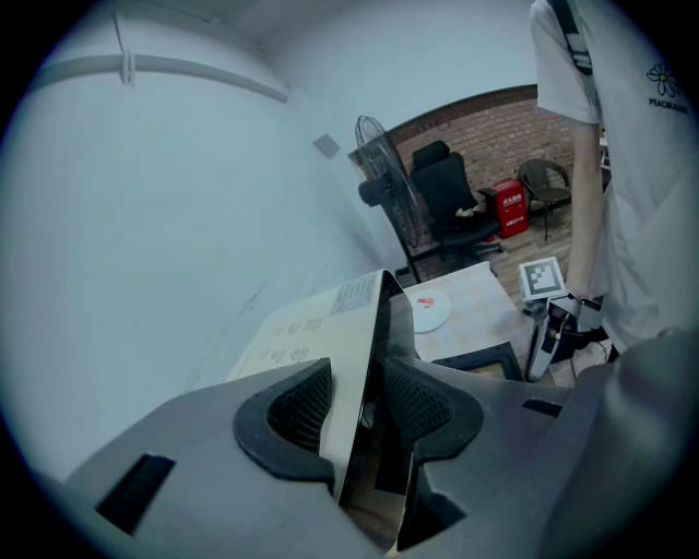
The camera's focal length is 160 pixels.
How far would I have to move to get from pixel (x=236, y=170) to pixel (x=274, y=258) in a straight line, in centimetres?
35.7 centimetres

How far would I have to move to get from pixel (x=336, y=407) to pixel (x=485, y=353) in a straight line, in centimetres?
33.7 centimetres

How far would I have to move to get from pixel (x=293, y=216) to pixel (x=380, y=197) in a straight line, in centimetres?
40.8 centimetres

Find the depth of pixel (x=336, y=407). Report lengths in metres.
0.085 metres

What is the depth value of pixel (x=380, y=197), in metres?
0.727 metres

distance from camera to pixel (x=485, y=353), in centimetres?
26.3 centimetres

